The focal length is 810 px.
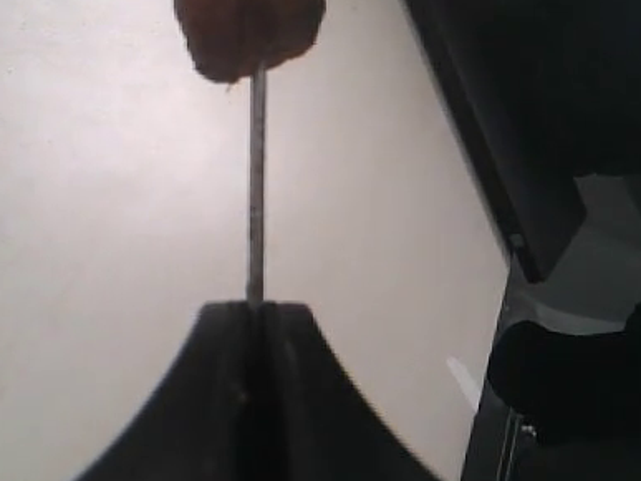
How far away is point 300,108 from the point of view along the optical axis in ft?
1.646

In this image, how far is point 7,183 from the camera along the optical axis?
30.3 centimetres

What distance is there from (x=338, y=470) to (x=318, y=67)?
1.572ft

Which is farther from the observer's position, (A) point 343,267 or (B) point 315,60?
(B) point 315,60

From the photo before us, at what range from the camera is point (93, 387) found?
31.5cm

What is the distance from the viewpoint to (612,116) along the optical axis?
31.70 inches

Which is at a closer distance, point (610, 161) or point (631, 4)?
point (631, 4)

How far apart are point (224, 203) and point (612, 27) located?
20.13 inches

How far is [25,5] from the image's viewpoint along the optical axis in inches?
13.10

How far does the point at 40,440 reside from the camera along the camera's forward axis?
0.290 meters

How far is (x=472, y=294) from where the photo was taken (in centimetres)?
63.8

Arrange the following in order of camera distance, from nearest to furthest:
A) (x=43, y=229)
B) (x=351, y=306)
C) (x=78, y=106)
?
1. (x=43, y=229)
2. (x=78, y=106)
3. (x=351, y=306)

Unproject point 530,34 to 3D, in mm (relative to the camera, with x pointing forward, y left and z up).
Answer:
(817, -209, 206)

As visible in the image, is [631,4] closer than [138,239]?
No

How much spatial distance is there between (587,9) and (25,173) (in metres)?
0.630

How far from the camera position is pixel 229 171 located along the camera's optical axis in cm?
42.4

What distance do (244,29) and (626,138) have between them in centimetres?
76.8

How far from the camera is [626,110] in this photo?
795mm

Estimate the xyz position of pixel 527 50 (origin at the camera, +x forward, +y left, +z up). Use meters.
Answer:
(0.820, -0.206, 0.190)

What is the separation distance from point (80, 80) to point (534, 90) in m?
0.582

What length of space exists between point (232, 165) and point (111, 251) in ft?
0.349

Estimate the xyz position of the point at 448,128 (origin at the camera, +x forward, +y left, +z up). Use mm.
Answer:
(699, -108, 95)

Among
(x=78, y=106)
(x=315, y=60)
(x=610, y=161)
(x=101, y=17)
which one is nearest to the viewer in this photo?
(x=78, y=106)
